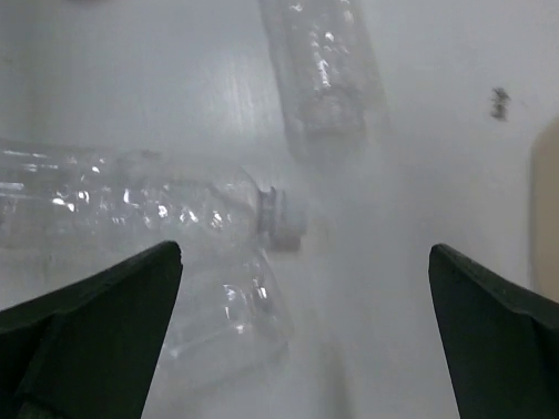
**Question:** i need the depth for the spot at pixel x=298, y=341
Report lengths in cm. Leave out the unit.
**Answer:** 29

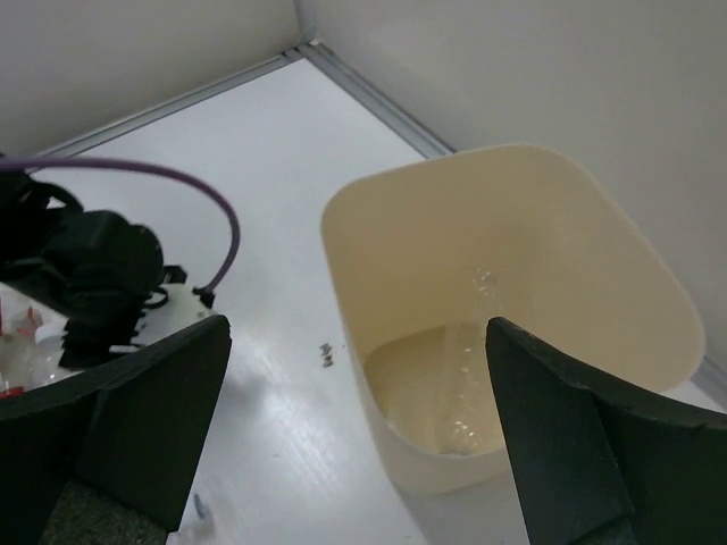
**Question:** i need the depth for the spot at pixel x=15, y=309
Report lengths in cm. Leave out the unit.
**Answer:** 56

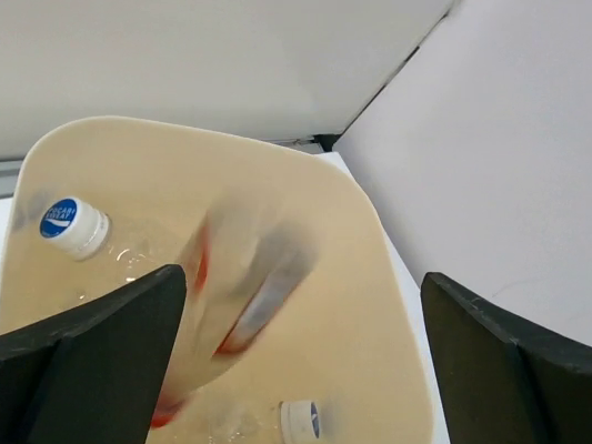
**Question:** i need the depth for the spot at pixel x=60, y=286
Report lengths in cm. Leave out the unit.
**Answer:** 26

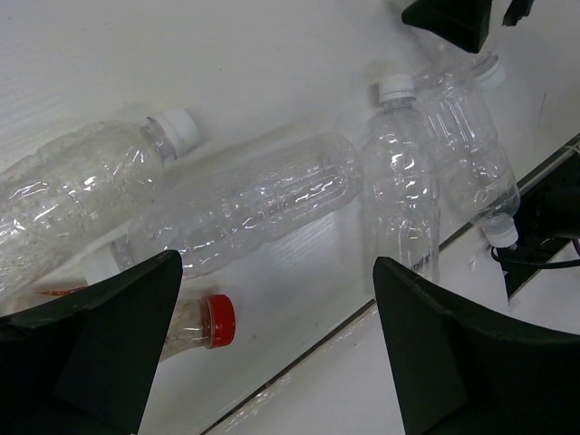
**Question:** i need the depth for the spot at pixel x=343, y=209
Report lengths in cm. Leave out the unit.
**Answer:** 34

